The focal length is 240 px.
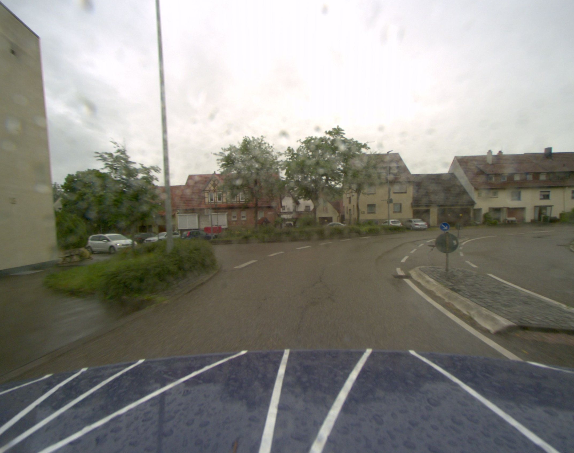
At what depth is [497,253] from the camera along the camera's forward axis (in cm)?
1261

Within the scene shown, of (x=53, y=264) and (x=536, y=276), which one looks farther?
(x=53, y=264)

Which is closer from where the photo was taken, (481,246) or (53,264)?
(53,264)

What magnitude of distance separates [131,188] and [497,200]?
44.3 m

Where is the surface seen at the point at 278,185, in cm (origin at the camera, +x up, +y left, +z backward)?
(362, 76, -2163)

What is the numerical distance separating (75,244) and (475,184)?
45.0m

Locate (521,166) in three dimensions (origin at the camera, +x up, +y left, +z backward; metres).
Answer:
(9.05, -35.16, -36.39)

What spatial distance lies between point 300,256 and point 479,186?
35.8 metres

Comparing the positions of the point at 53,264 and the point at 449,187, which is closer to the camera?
the point at 53,264

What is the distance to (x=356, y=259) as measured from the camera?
10861 millimetres

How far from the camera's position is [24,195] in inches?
371

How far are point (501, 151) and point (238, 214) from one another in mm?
43155

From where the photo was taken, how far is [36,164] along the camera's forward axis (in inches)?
398

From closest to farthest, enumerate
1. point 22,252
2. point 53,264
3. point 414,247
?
point 22,252 < point 53,264 < point 414,247

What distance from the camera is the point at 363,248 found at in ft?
48.9

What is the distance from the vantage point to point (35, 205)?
9897 millimetres

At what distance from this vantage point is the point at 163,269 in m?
5.65

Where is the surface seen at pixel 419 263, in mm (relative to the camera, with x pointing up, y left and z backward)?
(-1498, -5369, -9781)

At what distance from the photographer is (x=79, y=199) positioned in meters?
36.6

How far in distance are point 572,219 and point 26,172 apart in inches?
2077

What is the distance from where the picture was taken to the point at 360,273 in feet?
26.5

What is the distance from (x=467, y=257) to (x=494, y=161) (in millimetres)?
36839

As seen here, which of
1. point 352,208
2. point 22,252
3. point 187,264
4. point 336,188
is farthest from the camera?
point 352,208
